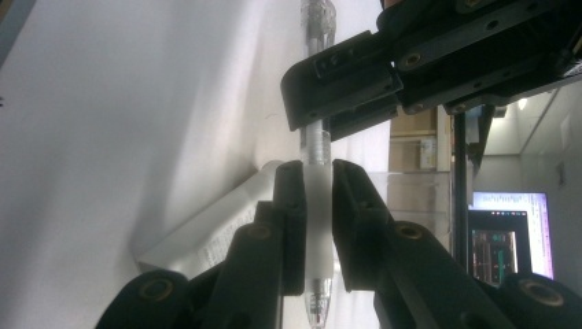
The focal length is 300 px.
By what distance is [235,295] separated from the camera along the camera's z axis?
0.05 meters

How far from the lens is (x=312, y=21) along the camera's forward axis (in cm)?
13.4

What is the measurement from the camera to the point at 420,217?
29.6cm

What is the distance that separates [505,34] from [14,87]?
16.1 centimetres

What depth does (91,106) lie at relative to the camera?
0.318ft

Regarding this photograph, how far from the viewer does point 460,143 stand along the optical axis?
113.8 centimetres

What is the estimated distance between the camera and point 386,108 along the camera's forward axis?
0.392ft

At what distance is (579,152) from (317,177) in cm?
394.2

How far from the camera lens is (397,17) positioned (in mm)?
89

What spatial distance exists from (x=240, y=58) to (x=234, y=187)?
0.07 meters

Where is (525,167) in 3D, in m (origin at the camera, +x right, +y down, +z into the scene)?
(2.776, 0.041, 3.505)

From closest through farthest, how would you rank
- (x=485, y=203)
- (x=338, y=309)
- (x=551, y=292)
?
(x=551, y=292) < (x=338, y=309) < (x=485, y=203)

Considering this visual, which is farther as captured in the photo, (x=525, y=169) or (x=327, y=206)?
(x=525, y=169)

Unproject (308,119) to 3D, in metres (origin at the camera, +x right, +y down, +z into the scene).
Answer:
(0.006, -0.014, 0.095)

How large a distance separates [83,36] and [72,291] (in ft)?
0.26

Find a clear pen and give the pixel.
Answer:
[316, 206]

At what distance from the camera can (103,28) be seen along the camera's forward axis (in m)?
0.10

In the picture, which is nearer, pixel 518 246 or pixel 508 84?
pixel 508 84
